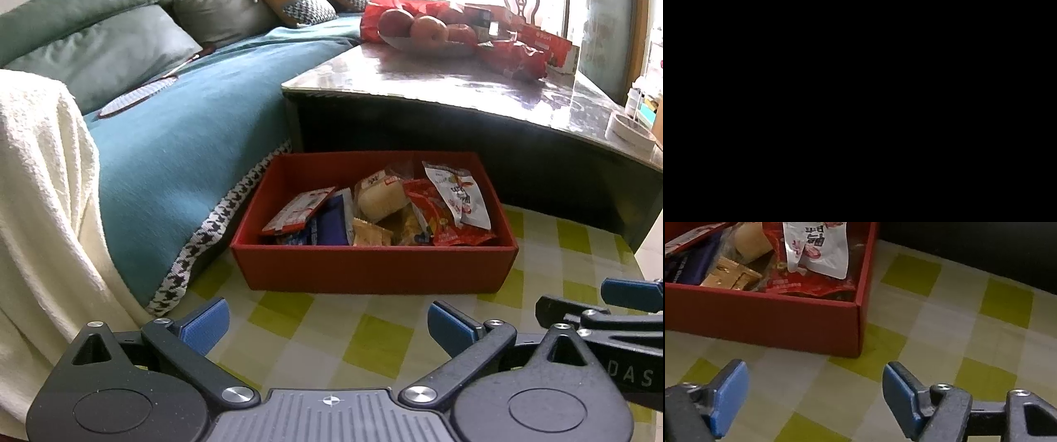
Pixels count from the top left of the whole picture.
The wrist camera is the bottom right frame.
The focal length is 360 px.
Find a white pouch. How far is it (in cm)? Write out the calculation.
Location: (816, 238)
Opposite edges: (784, 237), (847, 239)
Span in the image = sqrt((847 - 784)**2 + (239 - 237)**2) = 63 px
Physical span ~ 5.7 cm
Distance from the camera = focal length * physical span / span in the image = 360 * 5.7 / 63 = 32.6 cm
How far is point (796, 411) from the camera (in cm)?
27.9
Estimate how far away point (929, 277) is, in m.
0.376
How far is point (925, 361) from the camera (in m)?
0.308
